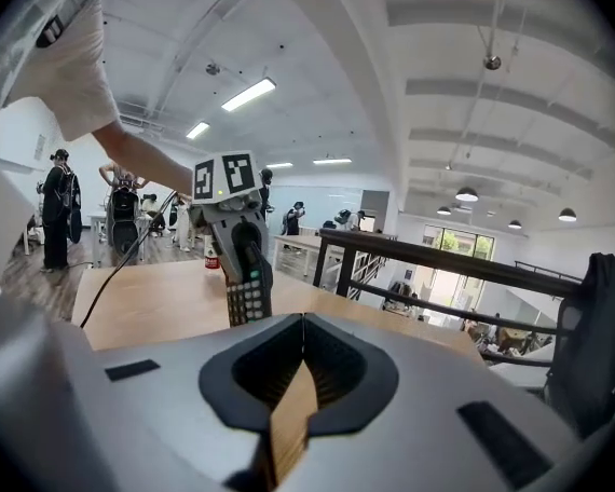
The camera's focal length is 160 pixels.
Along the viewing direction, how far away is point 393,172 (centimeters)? 261.3
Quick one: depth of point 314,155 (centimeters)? 576.5
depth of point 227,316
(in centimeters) 42.4
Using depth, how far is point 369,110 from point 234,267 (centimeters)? 173.5
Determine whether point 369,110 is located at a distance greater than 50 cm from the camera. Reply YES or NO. YES
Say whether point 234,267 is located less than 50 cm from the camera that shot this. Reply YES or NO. YES
